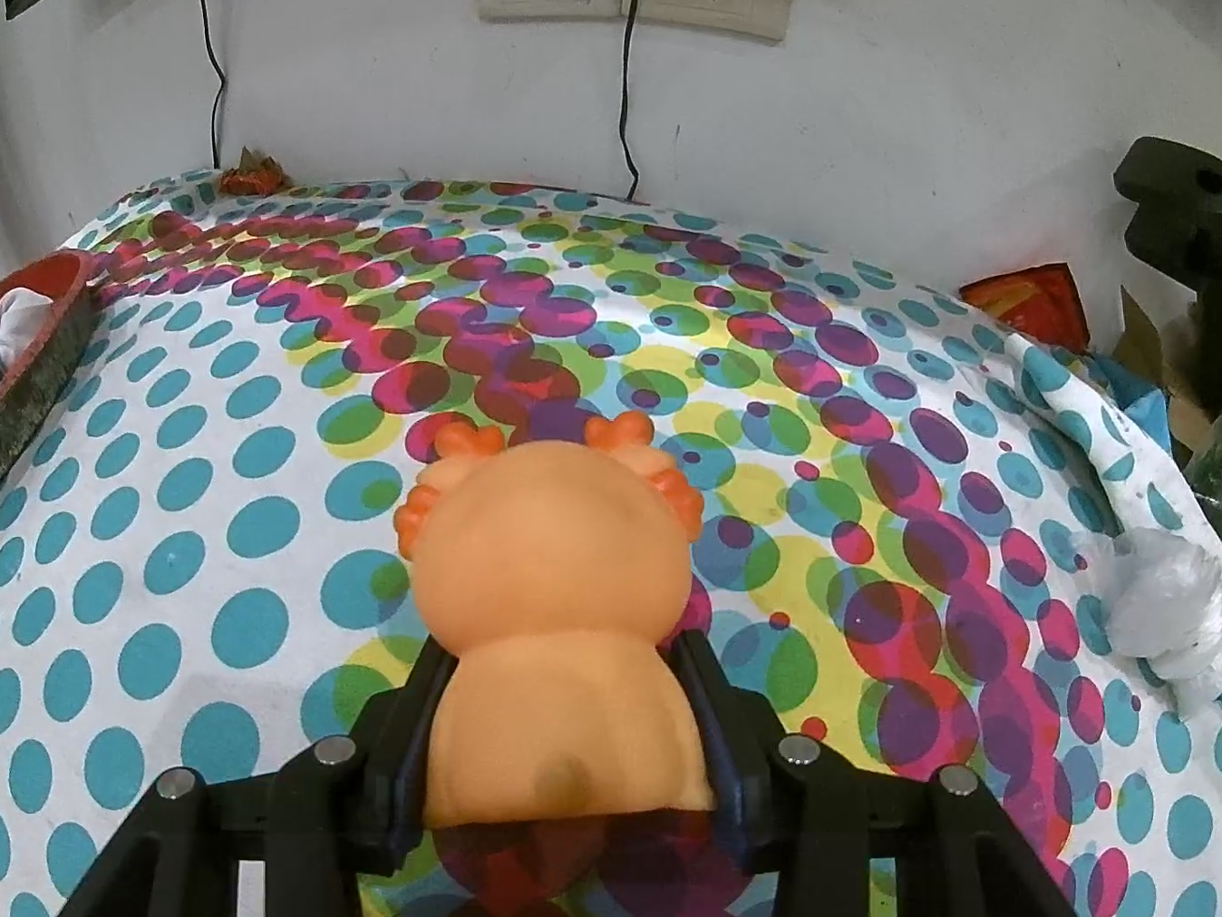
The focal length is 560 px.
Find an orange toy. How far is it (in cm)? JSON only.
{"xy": [552, 584], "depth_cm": 8.7}
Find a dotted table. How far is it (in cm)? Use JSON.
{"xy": [121, 593], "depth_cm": 13.4}
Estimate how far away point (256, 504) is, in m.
0.158
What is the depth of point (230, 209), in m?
0.336
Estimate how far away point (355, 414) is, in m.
0.183
